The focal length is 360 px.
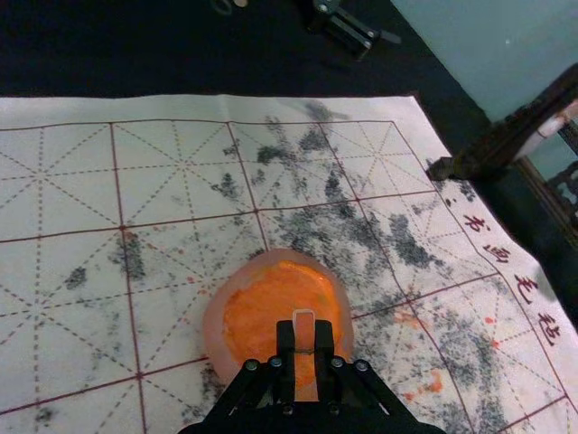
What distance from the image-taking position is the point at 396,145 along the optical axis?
38.6 cm

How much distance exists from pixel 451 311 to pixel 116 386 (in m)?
0.24

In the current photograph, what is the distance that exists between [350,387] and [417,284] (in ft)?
0.62

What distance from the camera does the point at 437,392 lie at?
24.0cm

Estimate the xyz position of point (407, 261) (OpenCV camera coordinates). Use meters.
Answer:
(0.103, 0.038, 0.301)

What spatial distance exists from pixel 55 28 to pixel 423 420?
45.1cm

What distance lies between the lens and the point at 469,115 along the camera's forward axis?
0.46m

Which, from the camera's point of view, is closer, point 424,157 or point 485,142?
point 485,142

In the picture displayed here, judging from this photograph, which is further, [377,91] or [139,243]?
[377,91]

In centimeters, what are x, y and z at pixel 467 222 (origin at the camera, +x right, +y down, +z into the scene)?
(17.8, 0.6, 34.8)

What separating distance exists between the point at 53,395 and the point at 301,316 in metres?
0.14

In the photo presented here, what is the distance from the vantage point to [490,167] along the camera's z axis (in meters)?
0.37

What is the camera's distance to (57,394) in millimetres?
187

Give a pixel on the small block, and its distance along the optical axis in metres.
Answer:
[304,330], 0.151 metres

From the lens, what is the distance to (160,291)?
0.23 metres

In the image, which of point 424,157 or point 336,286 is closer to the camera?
point 336,286

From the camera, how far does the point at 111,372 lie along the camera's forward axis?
0.653 ft

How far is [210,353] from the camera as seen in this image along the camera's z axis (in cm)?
21.0
